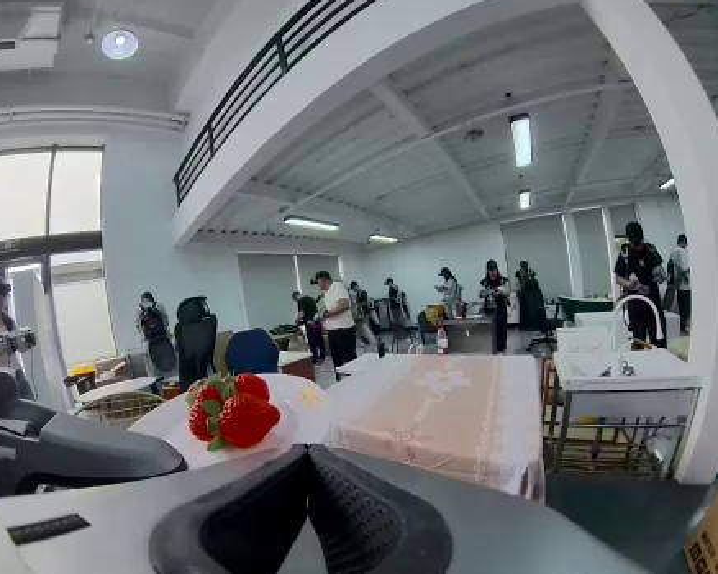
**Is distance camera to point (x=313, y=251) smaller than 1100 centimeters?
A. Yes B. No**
A

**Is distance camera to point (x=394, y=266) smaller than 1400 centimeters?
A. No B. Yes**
B

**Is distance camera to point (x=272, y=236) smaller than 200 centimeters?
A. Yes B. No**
B

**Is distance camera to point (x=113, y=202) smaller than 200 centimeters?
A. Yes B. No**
B

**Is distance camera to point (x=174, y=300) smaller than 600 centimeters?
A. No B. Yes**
B

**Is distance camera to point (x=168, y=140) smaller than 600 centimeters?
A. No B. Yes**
B

